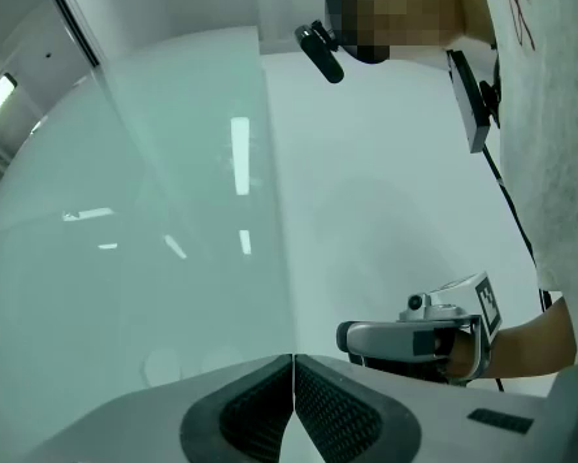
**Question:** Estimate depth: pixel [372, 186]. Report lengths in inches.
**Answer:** 19.2 inches.

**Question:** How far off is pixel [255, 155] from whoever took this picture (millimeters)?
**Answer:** 573 millimeters.

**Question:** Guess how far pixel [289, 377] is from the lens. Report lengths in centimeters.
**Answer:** 8.8 centimeters.

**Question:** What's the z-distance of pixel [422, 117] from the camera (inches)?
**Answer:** 20.5 inches.

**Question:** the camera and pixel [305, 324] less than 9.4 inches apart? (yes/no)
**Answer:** No.

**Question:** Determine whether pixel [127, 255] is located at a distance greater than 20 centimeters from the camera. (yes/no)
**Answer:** Yes.

